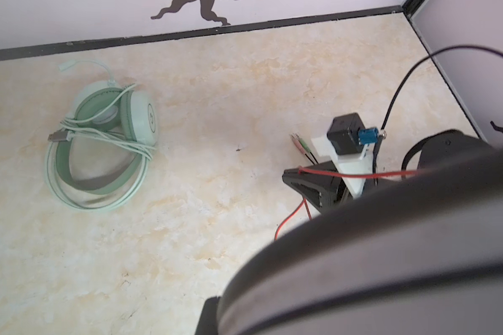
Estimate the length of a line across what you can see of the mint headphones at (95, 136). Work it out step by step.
True size ≈ 16.4 cm
Opposite edges: (58, 131), (154, 145)
Size in the image = sqrt((154 - 58)^2 + (145 - 131)^2) = 97 px
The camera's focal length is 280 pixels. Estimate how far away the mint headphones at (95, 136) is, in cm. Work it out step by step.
Depth = focal length * true size / size in the image = 280 * 16.4 / 97 = 47.3 cm
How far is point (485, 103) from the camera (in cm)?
69.8
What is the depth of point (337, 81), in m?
0.68
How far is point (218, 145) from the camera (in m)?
0.58
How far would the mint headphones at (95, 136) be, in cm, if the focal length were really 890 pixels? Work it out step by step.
Depth = focal length * true size / size in the image = 890 * 16.4 / 97 = 150.5 cm
